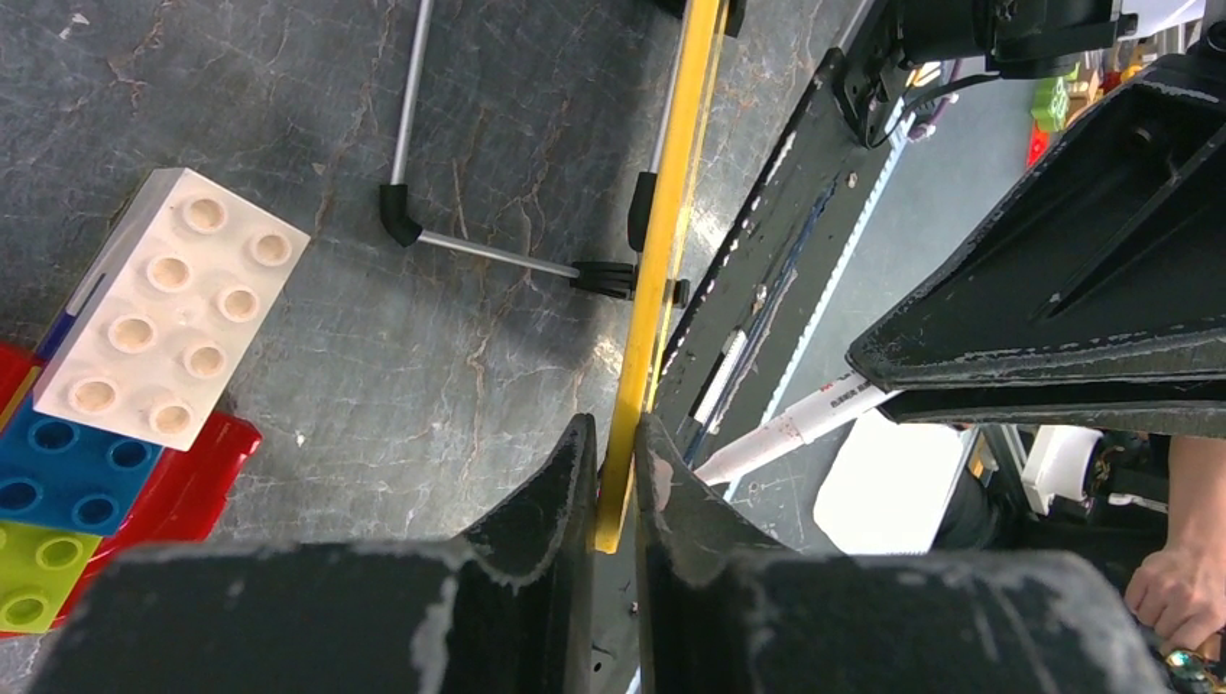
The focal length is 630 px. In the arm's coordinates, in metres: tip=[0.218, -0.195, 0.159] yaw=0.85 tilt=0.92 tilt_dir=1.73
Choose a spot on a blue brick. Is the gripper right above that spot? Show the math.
Blue brick: at (74, 469)
Spot straight below the gripper: (383, 332)
Offset right in the image ≈ -0.101 m
Offset up in the image ≈ -0.013 m
Image right, in the arm's axes = (cos(yaw), sin(yaw)) = (cos(0.85), sin(0.85)) = (0.660, 0.751)
Image up, in the arm's axes = (-sin(yaw), cos(yaw)) = (-0.751, 0.660)
Move = offset right · image right + offset up · image up = -0.101 · (0.660, 0.751) + (-0.013) · (-0.751, 0.660) = (-0.057, -0.084) m
Target = tip + move = (0.218, -0.195) + (-0.057, -0.084) = (0.161, -0.279) m
Length of the move = √((-0.057)² + (-0.084)²) = 0.102 m
Lined up (within 0.02 m)? 0.102 ≥ 0.02, so no
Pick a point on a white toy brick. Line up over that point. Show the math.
White toy brick: at (201, 253)
Spot straight below the gripper: (383, 332)
Offset right in the image ≈ -0.070 m
Offset up in the image ≈ 0.041 m
Image right, in the arm's axes = (cos(yaw), sin(yaw)) = (cos(0.85), sin(0.85)) = (0.660, 0.751)
Image up, in the arm's axes = (-sin(yaw), cos(yaw)) = (-0.751, 0.660)
Move = offset right · image right + offset up · image up = -0.070 · (0.660, 0.751) + 0.041 · (-0.751, 0.660) = (-0.077, -0.026) m
Target = tip + move = (0.218, -0.195) + (-0.077, -0.026) = (0.141, -0.221) m
Length of the move = √((-0.077)² + (-0.026)²) = 0.081 m
Lined up already (within 0.02 m)? 0.081 ≥ 0.02, so no
